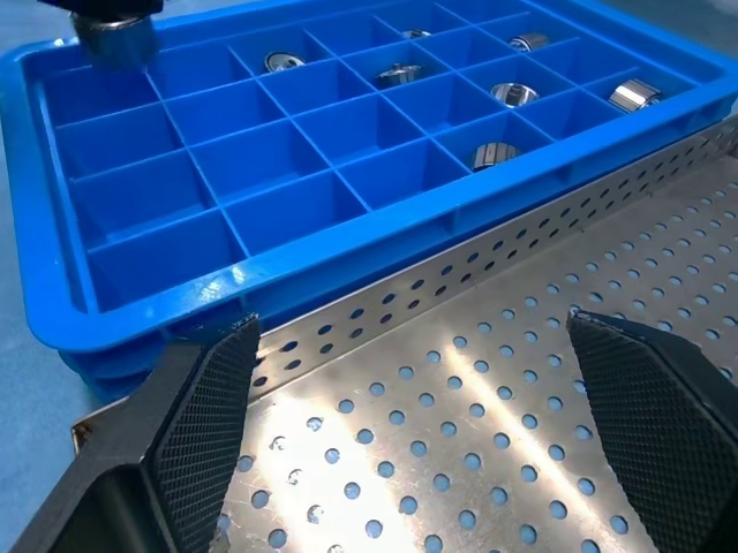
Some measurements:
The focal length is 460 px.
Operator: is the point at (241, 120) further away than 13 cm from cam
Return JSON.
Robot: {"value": true}
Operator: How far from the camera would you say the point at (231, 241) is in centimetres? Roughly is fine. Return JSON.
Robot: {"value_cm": 21}
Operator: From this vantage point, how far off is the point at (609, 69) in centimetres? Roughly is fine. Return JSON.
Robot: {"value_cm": 33}
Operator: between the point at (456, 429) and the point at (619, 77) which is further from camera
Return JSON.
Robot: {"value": "point at (619, 77)"}
